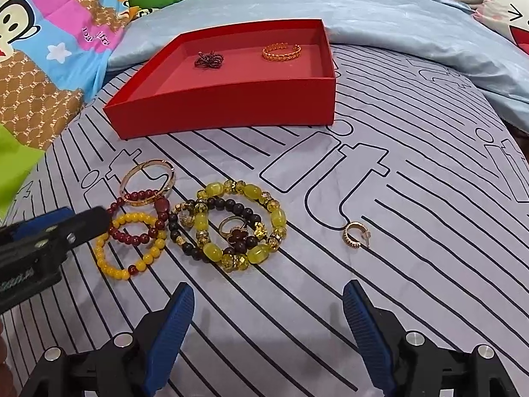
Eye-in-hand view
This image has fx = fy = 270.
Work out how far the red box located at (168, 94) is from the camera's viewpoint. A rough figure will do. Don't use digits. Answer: twenty-one centimetres
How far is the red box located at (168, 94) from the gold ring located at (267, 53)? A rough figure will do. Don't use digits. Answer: twenty centimetres
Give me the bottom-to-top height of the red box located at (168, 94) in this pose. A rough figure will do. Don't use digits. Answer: five centimetres
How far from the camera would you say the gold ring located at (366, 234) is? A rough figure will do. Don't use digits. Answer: seventeen centimetres
